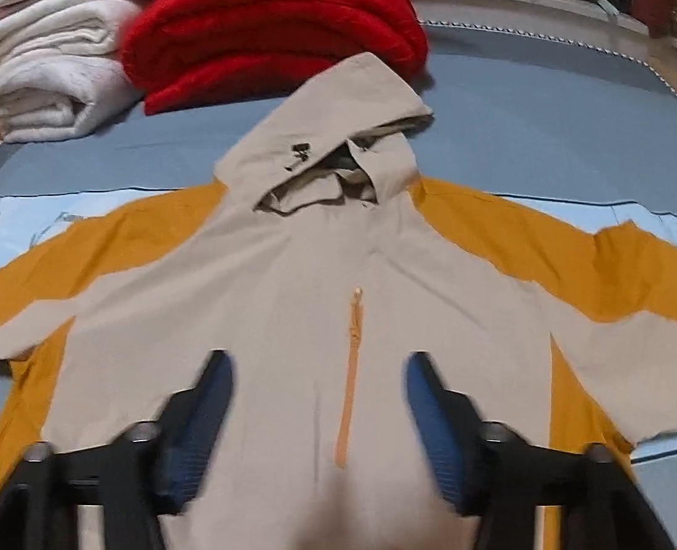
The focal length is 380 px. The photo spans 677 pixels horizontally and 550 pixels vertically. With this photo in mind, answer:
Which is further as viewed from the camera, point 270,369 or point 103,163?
point 103,163

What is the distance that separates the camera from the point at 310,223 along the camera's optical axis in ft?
1.314

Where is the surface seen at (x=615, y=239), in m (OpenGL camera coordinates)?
(0.292, 0.033, -0.319)

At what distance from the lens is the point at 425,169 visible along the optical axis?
1.545 ft

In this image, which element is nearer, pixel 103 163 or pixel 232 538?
pixel 232 538

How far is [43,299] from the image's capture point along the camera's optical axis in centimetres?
35.9

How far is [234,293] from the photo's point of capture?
1.147ft

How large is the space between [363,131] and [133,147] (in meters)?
0.437

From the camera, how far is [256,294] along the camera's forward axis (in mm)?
349

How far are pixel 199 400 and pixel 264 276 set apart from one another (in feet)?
0.901

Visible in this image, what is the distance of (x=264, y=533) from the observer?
0.719ft

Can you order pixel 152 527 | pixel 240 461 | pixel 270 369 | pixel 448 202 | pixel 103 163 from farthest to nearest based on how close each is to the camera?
pixel 103 163 → pixel 448 202 → pixel 270 369 → pixel 240 461 → pixel 152 527

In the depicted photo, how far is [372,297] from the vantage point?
1.127 feet

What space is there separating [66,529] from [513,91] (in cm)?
78.3

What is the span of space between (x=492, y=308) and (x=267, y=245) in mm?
229

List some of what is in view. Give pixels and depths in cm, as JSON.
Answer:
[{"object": "jacket", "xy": [316, 310], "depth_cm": 33.7}, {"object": "orange zip", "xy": [350, 371], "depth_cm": 30.0}, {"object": "grey bed", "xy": [532, 137], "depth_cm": 50.4}, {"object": "red quilt", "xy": [267, 27], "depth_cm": 51.8}]

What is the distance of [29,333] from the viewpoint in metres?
0.300

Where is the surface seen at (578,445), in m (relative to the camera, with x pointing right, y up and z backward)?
(0.187, -0.134, -0.230)
